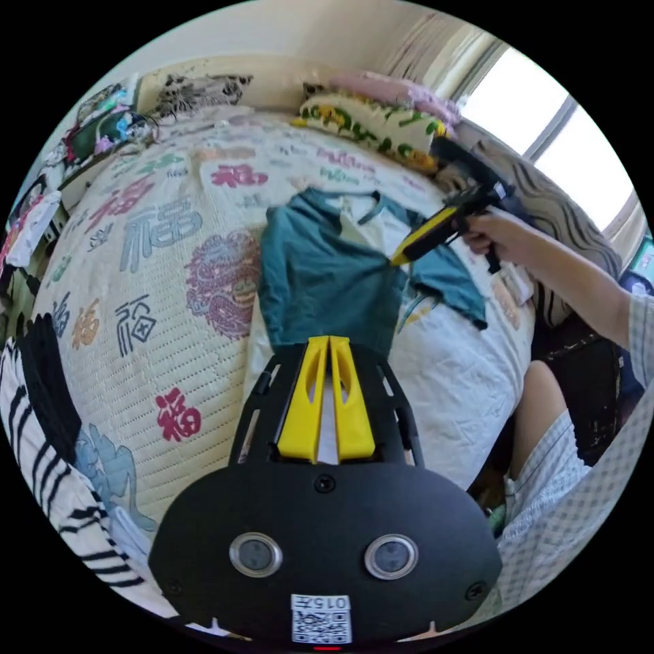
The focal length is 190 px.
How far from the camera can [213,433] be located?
0.161 meters

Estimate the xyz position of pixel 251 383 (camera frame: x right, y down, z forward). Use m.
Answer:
(-0.081, 0.052, 0.186)

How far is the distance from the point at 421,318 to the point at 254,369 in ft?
0.865

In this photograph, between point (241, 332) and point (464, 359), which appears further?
point (464, 359)

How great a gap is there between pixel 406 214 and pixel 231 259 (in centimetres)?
43.8

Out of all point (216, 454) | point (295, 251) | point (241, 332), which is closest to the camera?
point (216, 454)

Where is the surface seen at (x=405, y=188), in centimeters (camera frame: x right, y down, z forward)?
(29.8, -56.1, 58.0)

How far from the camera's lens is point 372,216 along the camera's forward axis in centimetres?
37.9

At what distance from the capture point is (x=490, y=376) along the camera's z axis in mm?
302

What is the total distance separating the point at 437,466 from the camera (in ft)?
0.672

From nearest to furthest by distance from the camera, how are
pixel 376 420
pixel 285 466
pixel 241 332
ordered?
pixel 285 466 → pixel 376 420 → pixel 241 332

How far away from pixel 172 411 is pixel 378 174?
2.816ft

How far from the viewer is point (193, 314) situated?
0.195 m

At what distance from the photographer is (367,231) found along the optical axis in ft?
1.144

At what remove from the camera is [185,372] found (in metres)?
0.171

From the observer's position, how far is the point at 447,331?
0.308 m

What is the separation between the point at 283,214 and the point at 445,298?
1.080ft

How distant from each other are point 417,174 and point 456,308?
1.074 metres

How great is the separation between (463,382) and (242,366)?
337 millimetres

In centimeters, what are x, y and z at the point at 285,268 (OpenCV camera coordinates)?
(-5.8, -8.8, 24.8)

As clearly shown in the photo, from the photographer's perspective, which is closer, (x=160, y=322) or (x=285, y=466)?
(x=285, y=466)

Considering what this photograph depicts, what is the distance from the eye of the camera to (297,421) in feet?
0.230

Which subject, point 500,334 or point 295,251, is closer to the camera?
point 295,251
